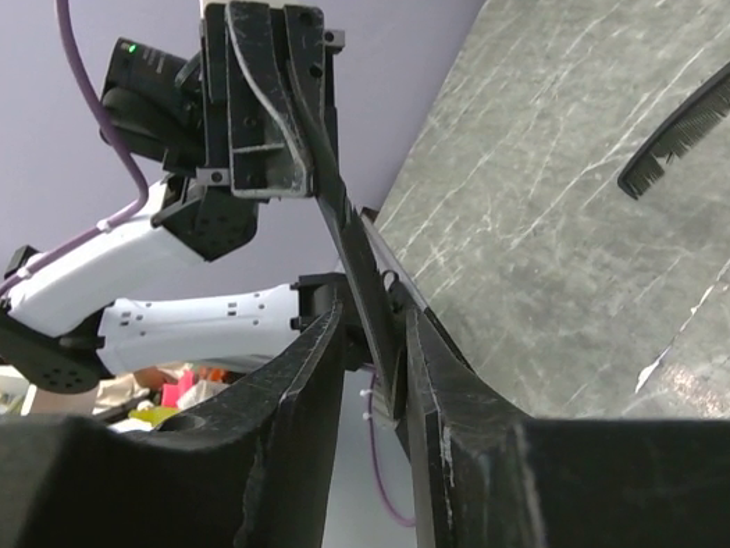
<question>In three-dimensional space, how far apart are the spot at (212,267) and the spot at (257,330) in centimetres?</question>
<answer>34.7 centimeters</answer>
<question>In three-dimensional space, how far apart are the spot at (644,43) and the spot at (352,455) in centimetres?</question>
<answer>55.1 centimeters</answer>
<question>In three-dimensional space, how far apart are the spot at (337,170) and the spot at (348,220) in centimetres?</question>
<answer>3.1 centimeters</answer>
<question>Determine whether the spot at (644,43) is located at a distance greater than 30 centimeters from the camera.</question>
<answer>Yes</answer>
